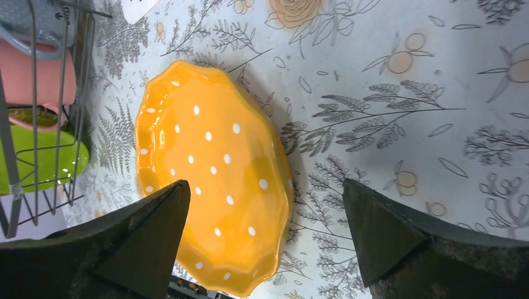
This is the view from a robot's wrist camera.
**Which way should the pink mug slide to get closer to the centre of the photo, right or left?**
right

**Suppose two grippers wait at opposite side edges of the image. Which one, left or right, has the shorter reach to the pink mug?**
left

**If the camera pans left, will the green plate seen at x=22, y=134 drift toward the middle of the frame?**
yes

